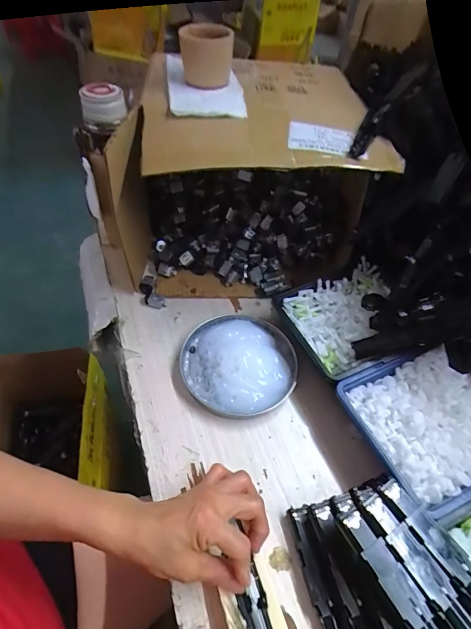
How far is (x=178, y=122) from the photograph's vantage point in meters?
0.394

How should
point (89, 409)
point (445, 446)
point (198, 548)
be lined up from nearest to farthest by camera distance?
1. point (198, 548)
2. point (445, 446)
3. point (89, 409)

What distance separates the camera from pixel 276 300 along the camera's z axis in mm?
476

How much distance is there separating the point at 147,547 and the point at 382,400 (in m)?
0.263

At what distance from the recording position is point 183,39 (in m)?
0.389

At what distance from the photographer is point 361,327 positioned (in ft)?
1.428

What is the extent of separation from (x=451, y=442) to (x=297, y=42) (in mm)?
1979

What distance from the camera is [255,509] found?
296 mm

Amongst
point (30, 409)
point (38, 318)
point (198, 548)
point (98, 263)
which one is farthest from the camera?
point (38, 318)

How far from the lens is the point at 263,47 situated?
5.393 ft

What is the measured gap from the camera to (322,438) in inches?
16.60

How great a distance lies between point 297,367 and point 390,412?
11.5cm

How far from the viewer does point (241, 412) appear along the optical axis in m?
0.407

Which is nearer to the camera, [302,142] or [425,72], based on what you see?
[302,142]

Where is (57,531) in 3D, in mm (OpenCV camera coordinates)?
(-145, 177, 286)

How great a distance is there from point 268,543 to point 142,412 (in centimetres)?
19.0

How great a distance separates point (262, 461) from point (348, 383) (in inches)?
5.03

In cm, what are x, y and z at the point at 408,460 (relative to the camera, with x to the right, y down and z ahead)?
(16.7, 14.0, 33.8)

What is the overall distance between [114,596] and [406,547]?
362 millimetres

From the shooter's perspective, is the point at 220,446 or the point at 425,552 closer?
the point at 425,552

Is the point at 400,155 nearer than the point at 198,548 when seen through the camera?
No

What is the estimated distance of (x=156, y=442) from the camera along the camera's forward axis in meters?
0.389

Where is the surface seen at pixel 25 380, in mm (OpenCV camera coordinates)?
(-486, 152, 812)
